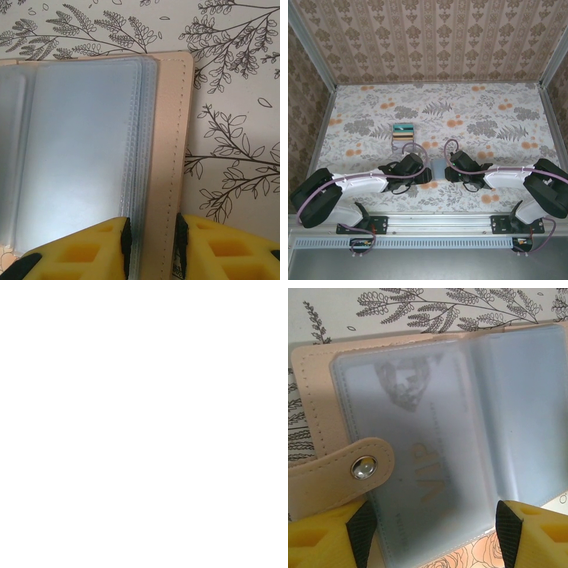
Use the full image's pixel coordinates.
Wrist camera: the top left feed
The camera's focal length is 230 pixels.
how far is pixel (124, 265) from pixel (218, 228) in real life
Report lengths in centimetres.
3.5
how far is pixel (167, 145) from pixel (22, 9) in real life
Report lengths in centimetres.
12.6
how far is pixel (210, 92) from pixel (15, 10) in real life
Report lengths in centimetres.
13.2
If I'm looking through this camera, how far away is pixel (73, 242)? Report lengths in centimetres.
7.0
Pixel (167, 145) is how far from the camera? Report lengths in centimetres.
9.3
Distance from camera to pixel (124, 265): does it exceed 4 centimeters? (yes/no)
Yes.
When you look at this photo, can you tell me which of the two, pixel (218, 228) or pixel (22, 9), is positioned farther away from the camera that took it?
pixel (22, 9)
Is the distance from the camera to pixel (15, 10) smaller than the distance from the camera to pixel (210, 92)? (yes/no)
No.
